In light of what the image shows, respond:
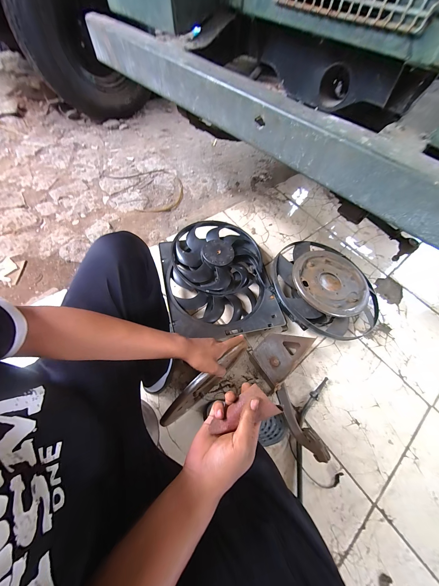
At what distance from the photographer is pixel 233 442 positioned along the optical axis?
272 mm

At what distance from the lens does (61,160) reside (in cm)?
110.6

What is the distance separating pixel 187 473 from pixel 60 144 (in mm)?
1633

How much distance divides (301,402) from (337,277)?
0.491 meters

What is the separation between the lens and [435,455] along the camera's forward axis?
2.103ft

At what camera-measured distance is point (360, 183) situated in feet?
1.397

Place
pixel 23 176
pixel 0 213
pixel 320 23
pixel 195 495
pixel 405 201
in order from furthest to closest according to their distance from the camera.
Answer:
pixel 23 176 > pixel 0 213 > pixel 320 23 > pixel 405 201 > pixel 195 495

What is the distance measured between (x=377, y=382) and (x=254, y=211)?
93.1cm

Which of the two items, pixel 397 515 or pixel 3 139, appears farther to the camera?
pixel 3 139

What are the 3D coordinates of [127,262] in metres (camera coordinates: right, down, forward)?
(-0.193, -0.065, 0.425)

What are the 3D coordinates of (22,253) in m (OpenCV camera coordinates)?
(-0.796, -0.159, 0.823)

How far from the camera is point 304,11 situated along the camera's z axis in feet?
1.603

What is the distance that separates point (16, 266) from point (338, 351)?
4.296 ft

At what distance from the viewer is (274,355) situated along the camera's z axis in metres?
0.703

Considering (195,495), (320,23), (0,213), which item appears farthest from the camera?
(0,213)

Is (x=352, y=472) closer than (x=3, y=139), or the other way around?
(x=352, y=472)

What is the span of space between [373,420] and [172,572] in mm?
742

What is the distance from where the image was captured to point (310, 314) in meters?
0.750

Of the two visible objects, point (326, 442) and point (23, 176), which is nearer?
point (326, 442)

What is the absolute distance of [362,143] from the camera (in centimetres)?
39.3

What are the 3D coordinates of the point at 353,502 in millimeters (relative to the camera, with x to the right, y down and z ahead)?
(388, 603, 588)

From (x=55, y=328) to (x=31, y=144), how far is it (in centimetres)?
145.5

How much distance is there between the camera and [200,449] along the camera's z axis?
292 millimetres
